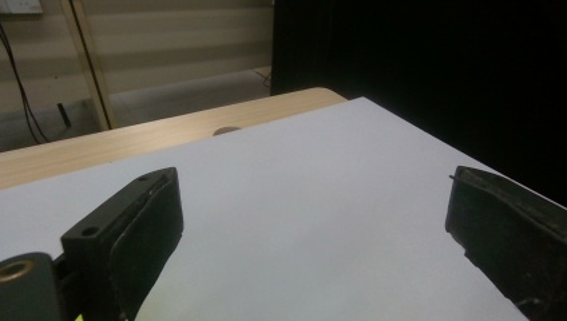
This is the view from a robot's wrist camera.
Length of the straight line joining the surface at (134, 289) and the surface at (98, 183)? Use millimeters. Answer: around 269 mm
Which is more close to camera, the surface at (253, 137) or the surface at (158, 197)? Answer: the surface at (158, 197)
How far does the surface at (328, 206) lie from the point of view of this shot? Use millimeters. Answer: around 295 mm
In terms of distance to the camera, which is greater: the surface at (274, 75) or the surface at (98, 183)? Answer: the surface at (274, 75)
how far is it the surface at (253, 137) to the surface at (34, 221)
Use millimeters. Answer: around 237 mm
